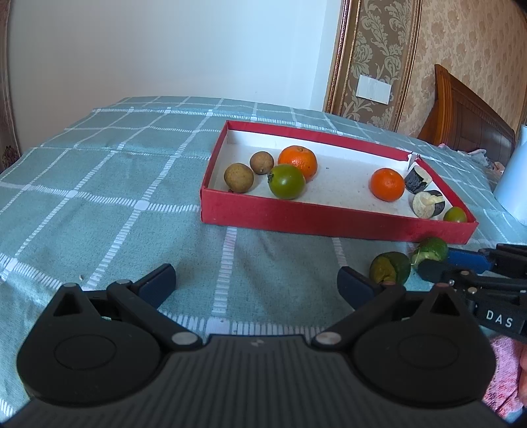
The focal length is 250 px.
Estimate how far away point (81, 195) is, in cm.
21.0
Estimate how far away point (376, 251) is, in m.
0.200
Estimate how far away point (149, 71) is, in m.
0.678
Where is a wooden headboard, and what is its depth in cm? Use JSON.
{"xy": [456, 116], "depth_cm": 90.5}
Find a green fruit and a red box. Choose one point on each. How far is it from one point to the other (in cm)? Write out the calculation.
Green fruit: pixel (286, 180), depth ~ 22.5 cm
Red box: pixel (348, 162), depth ~ 34.6 cm
Offset in the image plane ~ 11.8 cm
Depth offset = 34.6 - 22.5 = 12.1 cm
Straight-line distance = sqrt(offset in the image plane**2 + depth offset**2) = sqrt(11.8**2 + 12.1**2) = 16.9 cm
